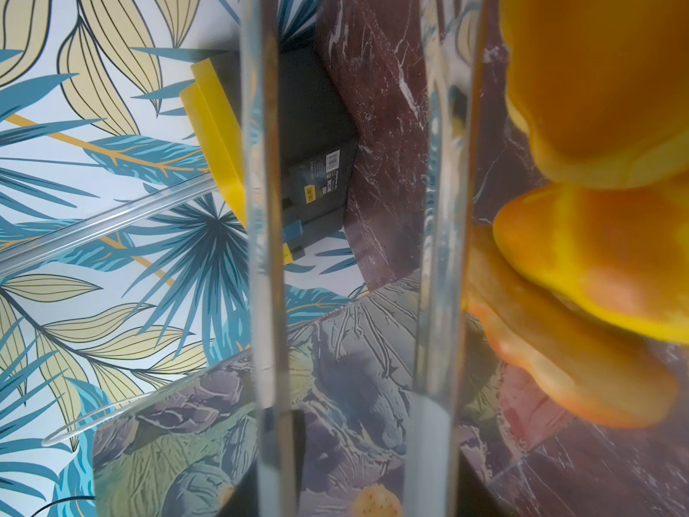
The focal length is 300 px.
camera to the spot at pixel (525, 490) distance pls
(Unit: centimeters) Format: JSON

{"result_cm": 34.4}

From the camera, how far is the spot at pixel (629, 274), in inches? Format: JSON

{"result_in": 3.0}

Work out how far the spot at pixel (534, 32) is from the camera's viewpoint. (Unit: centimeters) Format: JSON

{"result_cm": 7.8}

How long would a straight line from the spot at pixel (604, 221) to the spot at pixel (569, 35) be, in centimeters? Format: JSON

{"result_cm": 4.6}

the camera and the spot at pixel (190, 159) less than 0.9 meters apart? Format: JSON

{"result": true}

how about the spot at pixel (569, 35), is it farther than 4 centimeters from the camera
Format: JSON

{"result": true}

